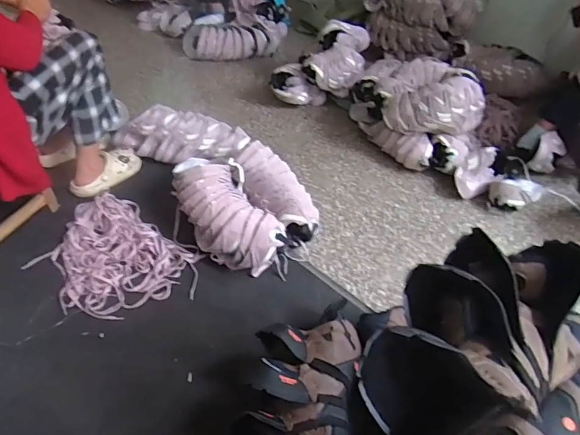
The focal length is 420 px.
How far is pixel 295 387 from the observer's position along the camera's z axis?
79.8cm

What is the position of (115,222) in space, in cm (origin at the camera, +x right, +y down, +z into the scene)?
(-51.0, 1.3, 123.3)

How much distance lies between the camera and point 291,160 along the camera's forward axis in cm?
157.4

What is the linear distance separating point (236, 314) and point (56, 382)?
0.420m

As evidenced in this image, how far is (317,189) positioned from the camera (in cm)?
146.4

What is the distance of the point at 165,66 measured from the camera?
2.086 meters

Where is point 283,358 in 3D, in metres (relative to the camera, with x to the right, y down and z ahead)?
(-0.014, 0.298, 0.889)

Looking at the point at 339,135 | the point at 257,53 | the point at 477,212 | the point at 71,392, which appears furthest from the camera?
the point at 257,53

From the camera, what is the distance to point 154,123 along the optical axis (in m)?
1.434

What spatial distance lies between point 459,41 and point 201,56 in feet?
4.393

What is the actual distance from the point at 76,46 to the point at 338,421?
116.0cm

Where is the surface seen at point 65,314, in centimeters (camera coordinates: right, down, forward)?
(-54.6, 23.6, 102.4)

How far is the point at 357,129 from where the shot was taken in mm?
1771

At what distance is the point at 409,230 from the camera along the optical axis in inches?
52.49

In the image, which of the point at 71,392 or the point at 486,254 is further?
the point at 71,392

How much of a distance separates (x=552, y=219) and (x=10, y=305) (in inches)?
65.33

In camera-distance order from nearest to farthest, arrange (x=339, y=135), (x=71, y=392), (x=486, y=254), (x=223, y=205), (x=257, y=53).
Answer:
(x=486, y=254) < (x=71, y=392) < (x=223, y=205) < (x=339, y=135) < (x=257, y=53)

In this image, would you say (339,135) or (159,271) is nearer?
(159,271)

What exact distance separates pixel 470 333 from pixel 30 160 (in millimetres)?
1053

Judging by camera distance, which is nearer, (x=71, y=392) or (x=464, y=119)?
(x=71, y=392)

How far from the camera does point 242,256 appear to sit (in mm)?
1084

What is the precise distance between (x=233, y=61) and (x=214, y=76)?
0.173 meters

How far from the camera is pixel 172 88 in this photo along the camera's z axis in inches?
75.39
